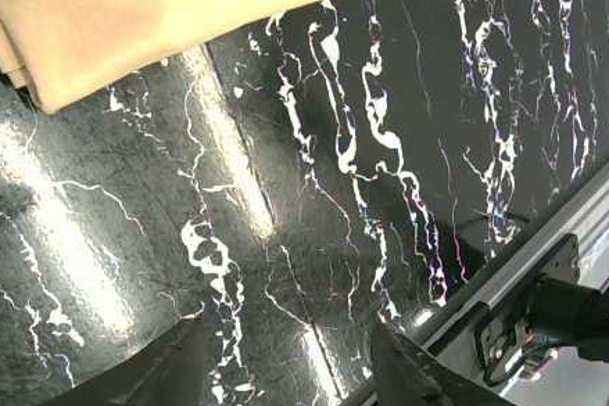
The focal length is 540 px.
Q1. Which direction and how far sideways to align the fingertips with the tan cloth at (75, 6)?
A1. Roughly 10.1 cm left.

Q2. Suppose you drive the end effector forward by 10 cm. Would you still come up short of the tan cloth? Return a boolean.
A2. True

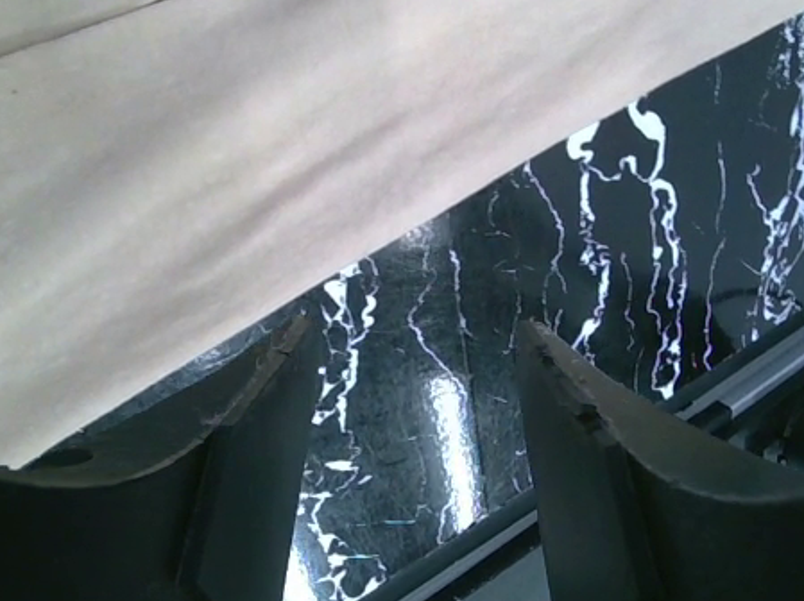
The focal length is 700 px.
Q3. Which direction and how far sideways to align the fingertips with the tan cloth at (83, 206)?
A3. Roughly 10.0 cm left.

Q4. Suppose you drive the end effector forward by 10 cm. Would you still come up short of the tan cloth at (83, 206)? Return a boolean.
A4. False

